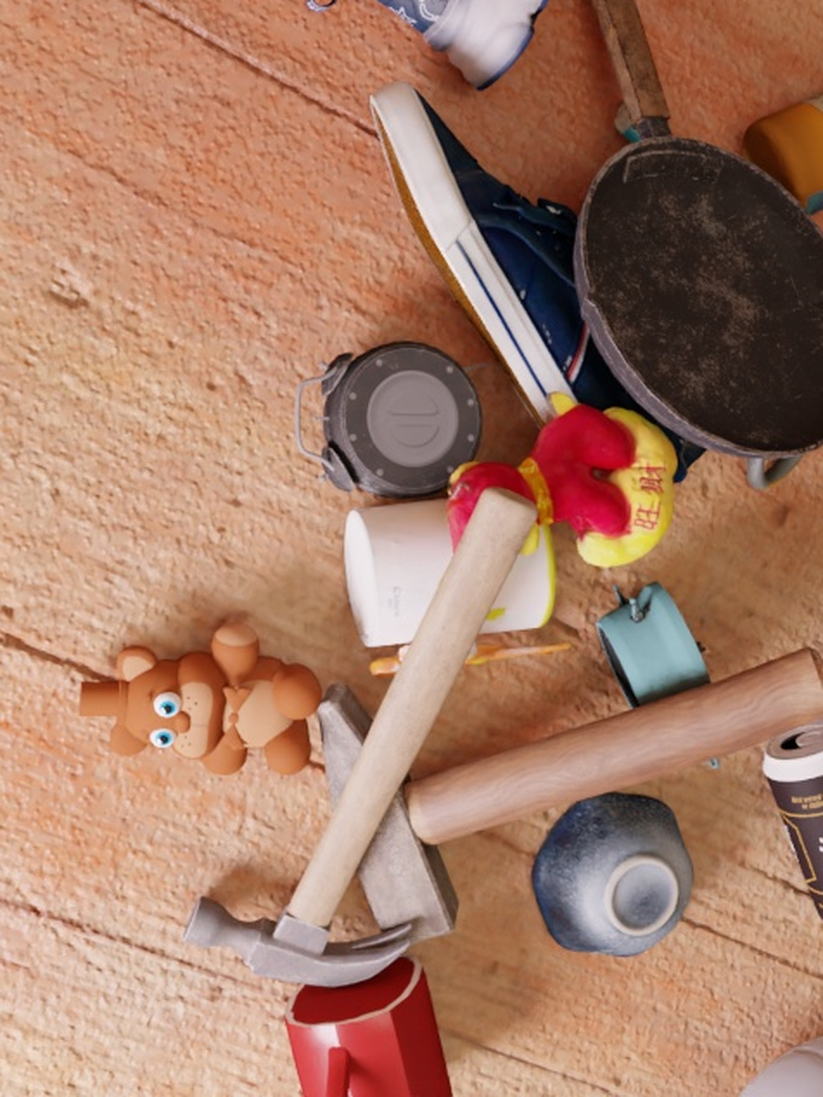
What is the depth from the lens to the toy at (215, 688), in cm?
88.7
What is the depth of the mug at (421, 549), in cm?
92.4
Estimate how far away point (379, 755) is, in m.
0.86
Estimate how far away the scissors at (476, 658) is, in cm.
94.0
